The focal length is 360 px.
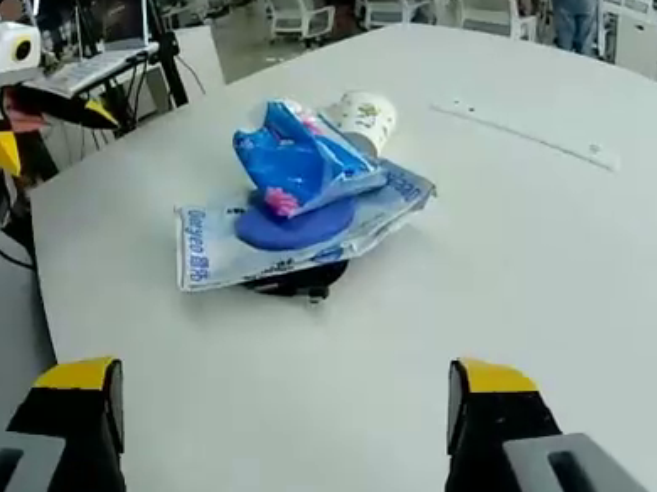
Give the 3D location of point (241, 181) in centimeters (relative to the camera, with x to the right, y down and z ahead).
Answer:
(-10.2, -7.6, 40.6)

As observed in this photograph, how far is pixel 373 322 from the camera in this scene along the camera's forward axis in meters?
0.252

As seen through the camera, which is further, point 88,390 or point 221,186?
point 221,186

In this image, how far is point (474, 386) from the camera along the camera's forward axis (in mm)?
94

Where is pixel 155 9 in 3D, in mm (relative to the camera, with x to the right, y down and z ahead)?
(-378, -534, 604)

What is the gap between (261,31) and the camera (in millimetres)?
4111

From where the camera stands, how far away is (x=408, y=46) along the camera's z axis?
772 mm

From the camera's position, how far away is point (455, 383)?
0.339 ft

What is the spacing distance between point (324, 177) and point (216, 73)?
2015mm

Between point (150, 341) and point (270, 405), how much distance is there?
11.5cm

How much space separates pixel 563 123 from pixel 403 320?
40.8 cm

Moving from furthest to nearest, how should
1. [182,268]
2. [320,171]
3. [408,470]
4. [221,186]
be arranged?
1. [221,186]
2. [320,171]
3. [182,268]
4. [408,470]

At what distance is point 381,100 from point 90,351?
0.401 m

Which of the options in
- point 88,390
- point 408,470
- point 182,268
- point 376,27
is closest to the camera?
point 88,390

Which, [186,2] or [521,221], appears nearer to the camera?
[521,221]

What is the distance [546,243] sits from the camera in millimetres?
278

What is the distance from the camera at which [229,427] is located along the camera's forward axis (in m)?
0.202

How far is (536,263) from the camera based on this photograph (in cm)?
26.4

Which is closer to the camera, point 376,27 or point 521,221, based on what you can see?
point 521,221

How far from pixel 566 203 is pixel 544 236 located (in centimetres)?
6.6

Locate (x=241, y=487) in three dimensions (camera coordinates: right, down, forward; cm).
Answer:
(-4.4, 14.6, 17.1)

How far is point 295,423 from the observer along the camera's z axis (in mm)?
202

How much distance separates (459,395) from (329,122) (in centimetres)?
32.5
